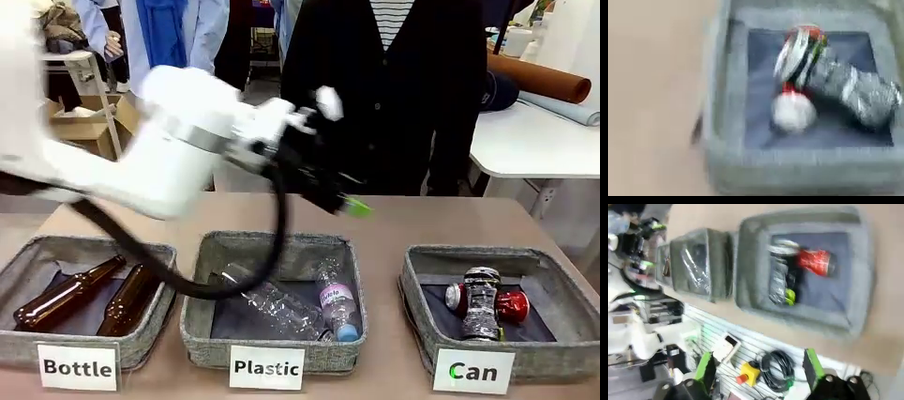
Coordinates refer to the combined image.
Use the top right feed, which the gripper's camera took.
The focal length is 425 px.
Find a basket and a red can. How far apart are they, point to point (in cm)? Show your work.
Basket: pixel (824, 169), depth ≈ 35.1 cm
Red can: pixel (792, 113), depth ≈ 42.3 cm
Difference across the image ≈ 5.3 cm
Depth difference = 42.3 - 35.1 = 7.2 cm
Distance = sqrt(difference across the image^2 + depth difference^2) = sqrt(5.3^2 + 7.2^2) = 8.9 cm
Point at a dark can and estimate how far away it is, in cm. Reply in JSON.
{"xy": [858, 90], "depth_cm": 43.9}
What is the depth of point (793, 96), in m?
0.422
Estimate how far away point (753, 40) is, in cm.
53.6
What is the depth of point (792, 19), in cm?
55.6
